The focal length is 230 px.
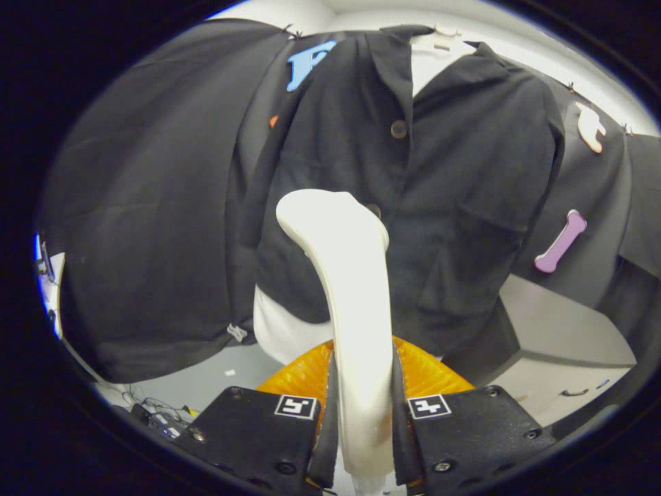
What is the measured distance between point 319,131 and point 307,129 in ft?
0.060

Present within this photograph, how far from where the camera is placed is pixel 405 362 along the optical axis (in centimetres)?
9.9

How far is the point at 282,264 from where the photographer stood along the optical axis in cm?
31.0

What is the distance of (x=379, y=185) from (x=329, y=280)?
165mm

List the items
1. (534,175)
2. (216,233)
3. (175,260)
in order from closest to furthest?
(534,175) → (175,260) → (216,233)

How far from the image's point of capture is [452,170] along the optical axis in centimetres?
21.1

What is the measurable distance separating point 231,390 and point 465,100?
35.6 centimetres

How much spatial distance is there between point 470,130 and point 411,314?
273 millimetres

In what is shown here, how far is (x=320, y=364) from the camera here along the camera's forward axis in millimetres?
104

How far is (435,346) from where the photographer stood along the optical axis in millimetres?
253

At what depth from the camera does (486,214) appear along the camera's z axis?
0.663ft

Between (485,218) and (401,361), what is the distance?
0.629 feet

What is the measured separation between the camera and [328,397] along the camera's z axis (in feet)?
0.240

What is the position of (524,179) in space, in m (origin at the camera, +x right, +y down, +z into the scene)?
(0.220, -0.098, 0.179)

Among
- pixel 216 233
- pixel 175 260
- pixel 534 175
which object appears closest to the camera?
pixel 534 175

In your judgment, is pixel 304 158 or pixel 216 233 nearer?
pixel 304 158

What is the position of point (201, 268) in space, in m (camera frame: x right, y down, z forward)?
(-0.633, 0.102, 0.966)

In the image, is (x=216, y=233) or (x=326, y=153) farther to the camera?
(x=216, y=233)

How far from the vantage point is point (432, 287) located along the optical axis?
0.241 meters

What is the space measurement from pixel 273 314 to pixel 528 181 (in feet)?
1.386

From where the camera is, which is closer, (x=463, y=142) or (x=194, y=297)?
(x=463, y=142)

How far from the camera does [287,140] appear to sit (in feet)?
0.907

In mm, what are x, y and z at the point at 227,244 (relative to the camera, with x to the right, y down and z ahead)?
(-514, -22, 1040)
